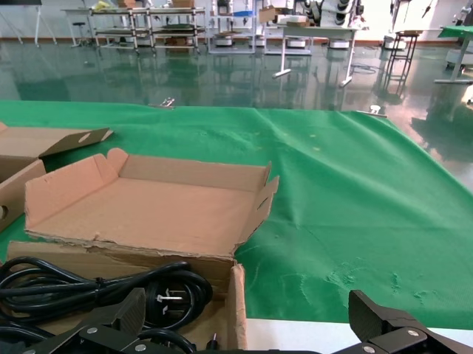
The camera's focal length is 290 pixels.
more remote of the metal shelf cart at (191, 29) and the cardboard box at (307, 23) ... the metal shelf cart
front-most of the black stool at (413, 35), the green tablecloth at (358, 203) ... the green tablecloth
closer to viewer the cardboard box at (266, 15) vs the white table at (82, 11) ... the cardboard box
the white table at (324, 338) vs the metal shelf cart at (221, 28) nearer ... the white table
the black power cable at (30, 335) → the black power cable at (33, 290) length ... 4 centimeters
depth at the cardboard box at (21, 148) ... 53 centimeters
